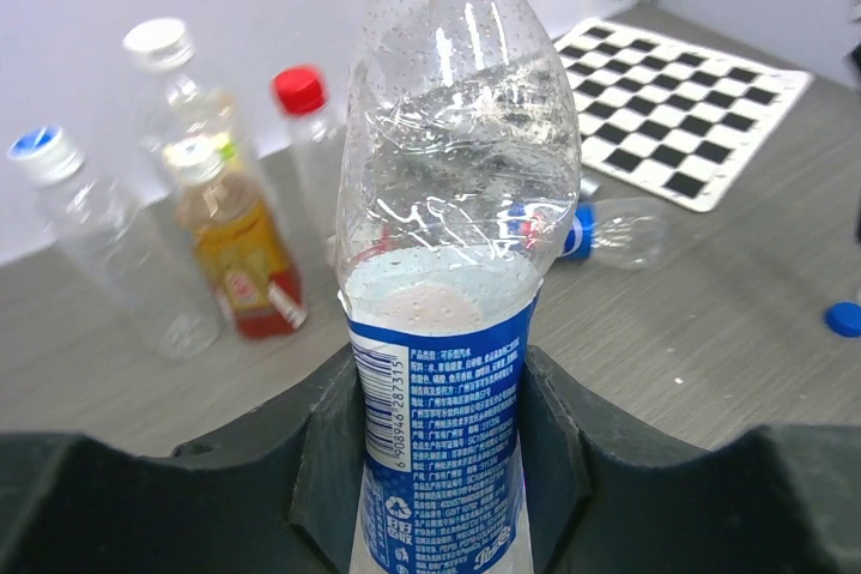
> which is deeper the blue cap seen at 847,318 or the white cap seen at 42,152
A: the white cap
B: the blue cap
B: the blue cap
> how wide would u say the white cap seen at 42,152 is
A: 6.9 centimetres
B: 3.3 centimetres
B: 3.3 centimetres
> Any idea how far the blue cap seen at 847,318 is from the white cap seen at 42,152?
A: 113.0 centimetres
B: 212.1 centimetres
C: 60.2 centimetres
C: 60.2 centimetres
